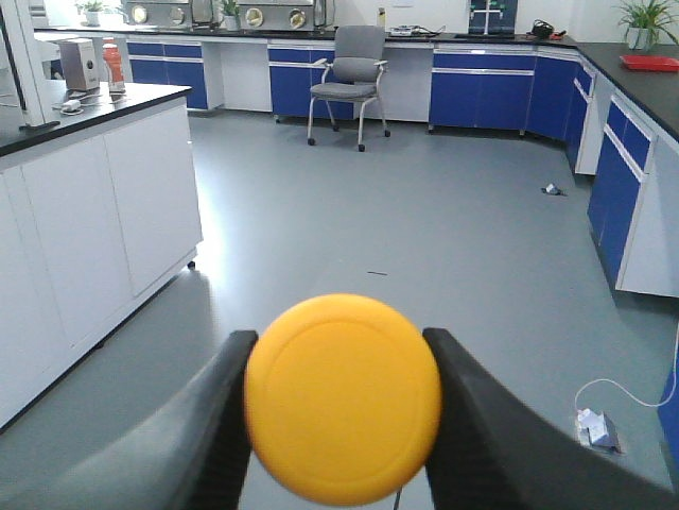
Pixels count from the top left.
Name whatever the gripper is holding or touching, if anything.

A round orange object

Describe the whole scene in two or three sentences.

A room with a smooth grey floor is lined with blue and white cabinets under dark countertops, with potted plants and equipment on top. A grey chair with armrests stands near the back counter. In the foreground, a round orange object sits between the dark fingers of a gripper.

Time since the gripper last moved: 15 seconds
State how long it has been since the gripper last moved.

15 seconds

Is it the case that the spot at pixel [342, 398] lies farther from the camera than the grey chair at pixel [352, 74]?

no

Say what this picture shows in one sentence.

It shows a gripper with a round orange object in front of it, in a lab-like room with blue and white cabinets and a grey chair.

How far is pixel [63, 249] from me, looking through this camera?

1.66 meters

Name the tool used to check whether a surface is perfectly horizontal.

A spirit level

